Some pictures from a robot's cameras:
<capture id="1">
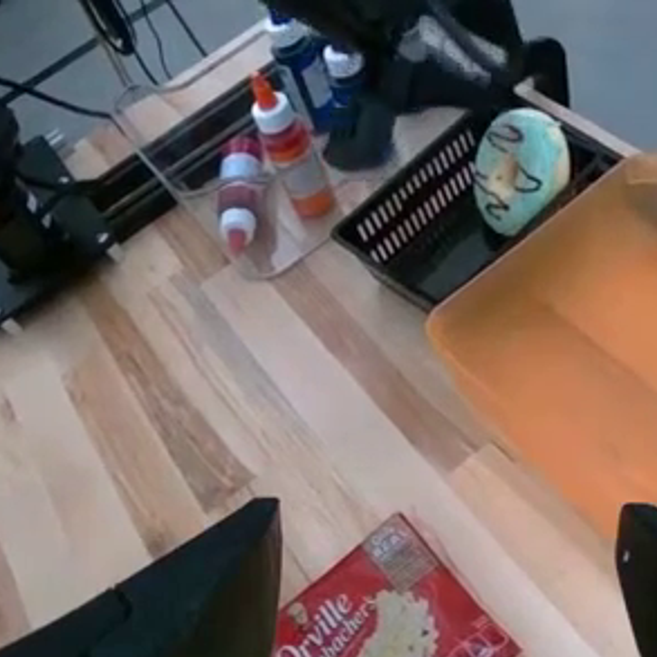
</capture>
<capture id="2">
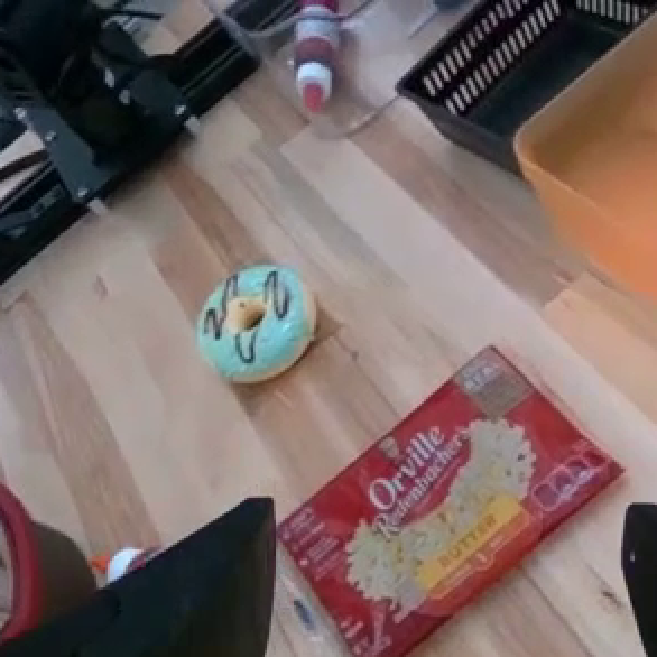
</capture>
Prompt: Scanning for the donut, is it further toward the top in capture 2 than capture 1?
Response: No.

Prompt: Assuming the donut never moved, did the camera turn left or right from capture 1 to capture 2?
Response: Right.

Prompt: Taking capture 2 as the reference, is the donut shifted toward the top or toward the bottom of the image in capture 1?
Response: Toward the top.

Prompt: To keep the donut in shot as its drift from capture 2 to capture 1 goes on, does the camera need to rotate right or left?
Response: Right.

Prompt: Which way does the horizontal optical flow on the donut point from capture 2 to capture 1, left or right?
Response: Right.

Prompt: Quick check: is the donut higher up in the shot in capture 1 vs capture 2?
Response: Yes.

